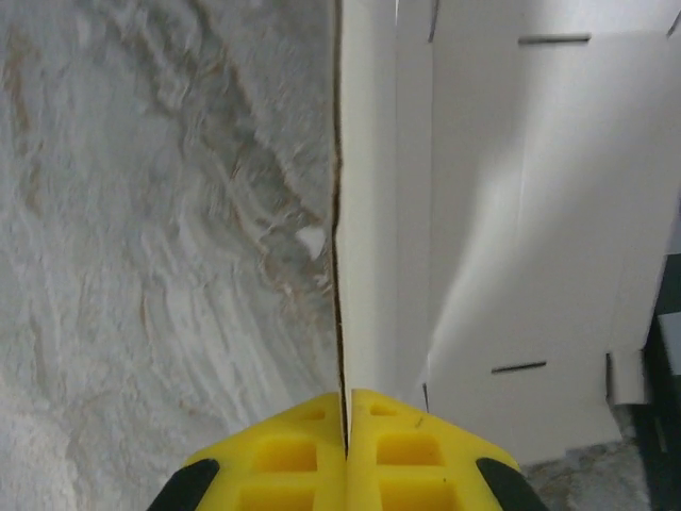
Checking: how far is the paper box at (522,213) from my camera right now, in centimeters? Leave out the unit. Answer: 24.4
How far back from the lens is the surface at (18,270), in centimeters? Leave out the unit. Answer: 23.5
Distance of the surface at (184,49) from the lens, in centimeters? Leave out the unit. Answer: 27.9
